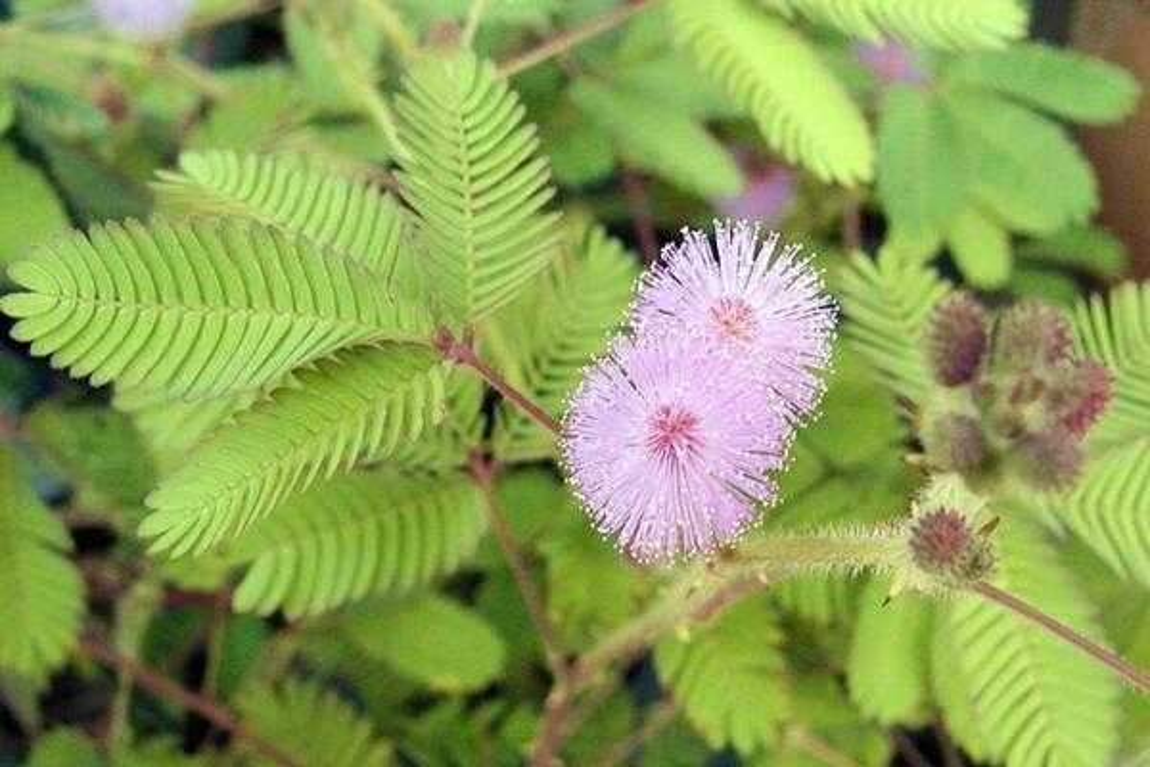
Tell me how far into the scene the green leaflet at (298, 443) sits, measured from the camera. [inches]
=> 7.5 inches
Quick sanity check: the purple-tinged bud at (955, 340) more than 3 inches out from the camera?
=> yes
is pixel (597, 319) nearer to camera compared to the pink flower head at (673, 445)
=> no
